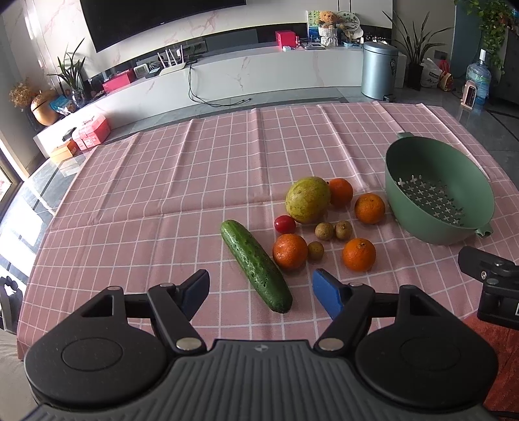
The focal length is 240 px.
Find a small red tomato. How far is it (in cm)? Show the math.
Pixel: (283, 224)
Edges: (274, 224), (295, 224)
Size in pixels = 295 - 274 = 21 px
Physical size: about 3.0 cm
Depth = focal length * physical size / size in pixels = 240 * 3.0 / 21 = 34.3 cm
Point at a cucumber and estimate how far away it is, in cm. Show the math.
Pixel: (258, 266)
Edges: (245, 273), (269, 256)
Size in pixels = sqrt((269 - 245)^2 + (273 - 256)^2) = 29 px
Physical size: about 3.5 cm
Depth = focal length * physical size / size in pixels = 240 * 3.5 / 29 = 29.0 cm
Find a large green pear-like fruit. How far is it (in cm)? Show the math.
Pixel: (307, 200)
Edges: (295, 220), (320, 178)
Size in pixels = sqrt((320 - 295)^2 + (220 - 178)^2) = 49 px
Physical size: about 6.5 cm
Depth = focal length * physical size / size in pixels = 240 * 6.5 / 49 = 31.8 cm
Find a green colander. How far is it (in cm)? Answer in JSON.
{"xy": [440, 196], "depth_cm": 34.0}
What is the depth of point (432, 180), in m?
0.353
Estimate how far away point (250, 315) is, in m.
0.272
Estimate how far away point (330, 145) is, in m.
0.457
